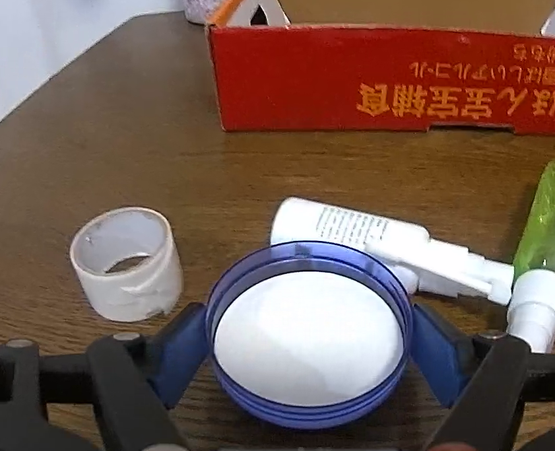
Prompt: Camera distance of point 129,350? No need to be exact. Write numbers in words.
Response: ten centimetres

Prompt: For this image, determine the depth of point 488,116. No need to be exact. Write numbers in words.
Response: twenty-nine centimetres

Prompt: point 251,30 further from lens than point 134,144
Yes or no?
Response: no

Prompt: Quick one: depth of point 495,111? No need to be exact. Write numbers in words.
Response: twenty-eight centimetres

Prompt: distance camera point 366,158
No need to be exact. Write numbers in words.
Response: twenty-eight centimetres

